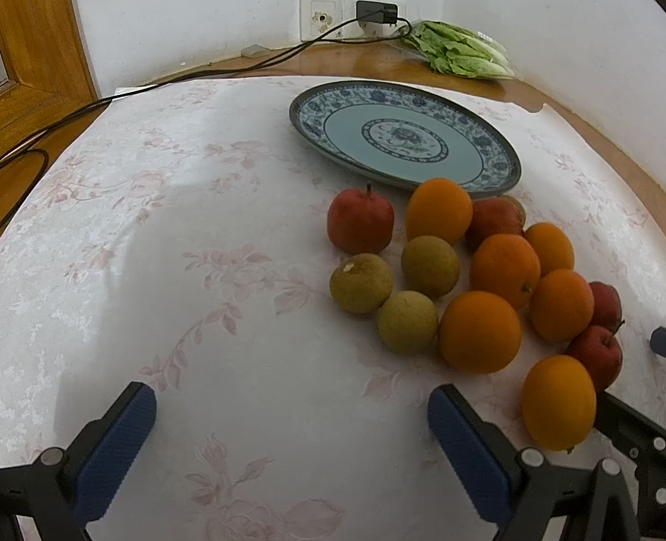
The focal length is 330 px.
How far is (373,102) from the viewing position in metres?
0.270

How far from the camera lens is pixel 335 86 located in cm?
26.0

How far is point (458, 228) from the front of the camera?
145 millimetres

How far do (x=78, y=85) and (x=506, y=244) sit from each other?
45.8 cm

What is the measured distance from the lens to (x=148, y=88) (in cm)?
30.3

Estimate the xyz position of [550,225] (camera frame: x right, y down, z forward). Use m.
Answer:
(0.118, -0.026, 0.148)

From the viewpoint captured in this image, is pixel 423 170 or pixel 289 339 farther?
pixel 423 170

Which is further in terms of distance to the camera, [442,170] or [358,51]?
[358,51]

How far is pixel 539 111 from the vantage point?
385 millimetres

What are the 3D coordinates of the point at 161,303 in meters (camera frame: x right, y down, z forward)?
(-0.074, 0.014, 0.128)

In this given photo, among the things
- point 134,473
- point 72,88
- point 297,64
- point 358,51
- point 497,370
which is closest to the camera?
point 134,473

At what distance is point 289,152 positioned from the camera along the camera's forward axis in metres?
0.212

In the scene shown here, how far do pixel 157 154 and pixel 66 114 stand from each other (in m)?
0.237

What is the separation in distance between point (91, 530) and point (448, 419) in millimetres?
133

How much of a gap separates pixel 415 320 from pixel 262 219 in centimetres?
9.5

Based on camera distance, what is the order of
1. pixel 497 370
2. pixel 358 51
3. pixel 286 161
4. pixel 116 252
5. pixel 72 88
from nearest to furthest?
pixel 497 370 < pixel 116 252 < pixel 286 161 < pixel 72 88 < pixel 358 51

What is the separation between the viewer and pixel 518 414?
4.46 inches

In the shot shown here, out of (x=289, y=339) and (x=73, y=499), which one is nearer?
(x=73, y=499)

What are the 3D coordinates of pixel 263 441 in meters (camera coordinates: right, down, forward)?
(-0.023, 0.058, 0.099)

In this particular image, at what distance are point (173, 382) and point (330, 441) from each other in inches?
2.45

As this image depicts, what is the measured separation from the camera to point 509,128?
30.0 cm

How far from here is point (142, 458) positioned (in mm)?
87

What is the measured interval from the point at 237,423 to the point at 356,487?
4.7 cm
